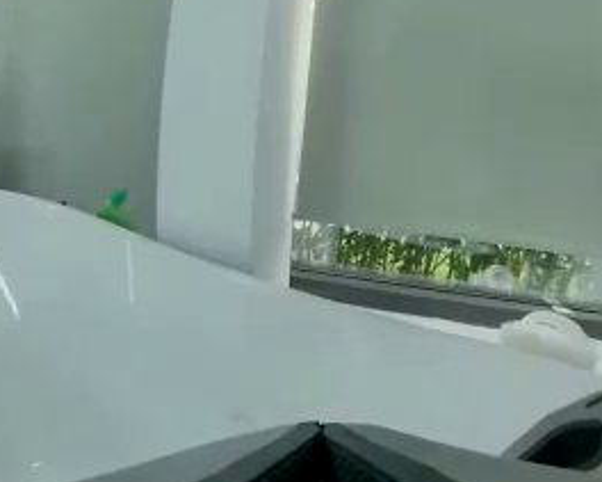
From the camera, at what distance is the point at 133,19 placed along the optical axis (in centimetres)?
76.2

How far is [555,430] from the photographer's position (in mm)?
146

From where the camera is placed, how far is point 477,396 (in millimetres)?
357

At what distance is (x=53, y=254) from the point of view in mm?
550

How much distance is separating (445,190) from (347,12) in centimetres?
39.6

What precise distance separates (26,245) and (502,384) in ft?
2.537

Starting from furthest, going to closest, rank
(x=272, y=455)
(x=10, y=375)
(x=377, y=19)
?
1. (x=377, y=19)
2. (x=10, y=375)
3. (x=272, y=455)

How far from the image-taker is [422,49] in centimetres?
57.4

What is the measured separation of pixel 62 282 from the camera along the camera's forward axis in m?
0.547

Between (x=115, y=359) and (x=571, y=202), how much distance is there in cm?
85.2

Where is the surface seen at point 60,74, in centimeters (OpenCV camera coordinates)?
(-71.3, -49.9, 86.8)

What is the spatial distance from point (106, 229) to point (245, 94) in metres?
0.324

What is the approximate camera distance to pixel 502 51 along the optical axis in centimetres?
52.6

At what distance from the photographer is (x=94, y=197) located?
0.878 metres

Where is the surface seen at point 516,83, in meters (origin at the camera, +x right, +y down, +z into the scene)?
(0.379, -0.287, 0.526)

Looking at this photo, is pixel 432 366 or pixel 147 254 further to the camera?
pixel 147 254

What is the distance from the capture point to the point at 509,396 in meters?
0.341

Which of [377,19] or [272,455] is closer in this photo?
[272,455]

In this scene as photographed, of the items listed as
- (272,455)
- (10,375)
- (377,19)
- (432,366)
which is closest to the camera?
(272,455)

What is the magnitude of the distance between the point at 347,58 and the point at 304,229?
0.365 m

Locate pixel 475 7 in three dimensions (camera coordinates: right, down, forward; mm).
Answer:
(314, -434, 529)

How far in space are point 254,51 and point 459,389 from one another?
1.886 feet
